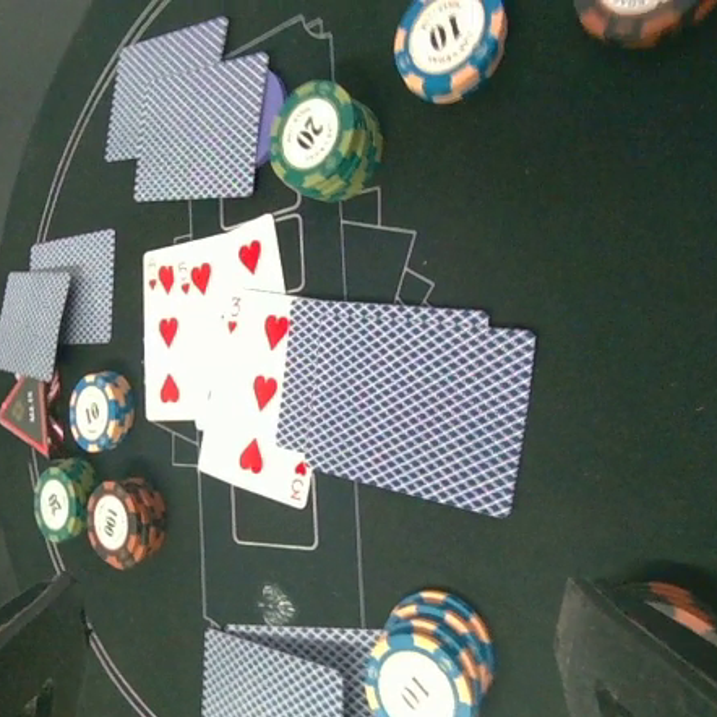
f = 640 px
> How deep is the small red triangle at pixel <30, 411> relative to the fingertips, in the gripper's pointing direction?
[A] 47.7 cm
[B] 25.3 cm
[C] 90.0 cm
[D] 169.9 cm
B
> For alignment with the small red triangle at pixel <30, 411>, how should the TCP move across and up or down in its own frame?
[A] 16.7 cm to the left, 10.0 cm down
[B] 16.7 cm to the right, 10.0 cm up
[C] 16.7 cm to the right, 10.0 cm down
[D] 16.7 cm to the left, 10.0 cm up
A
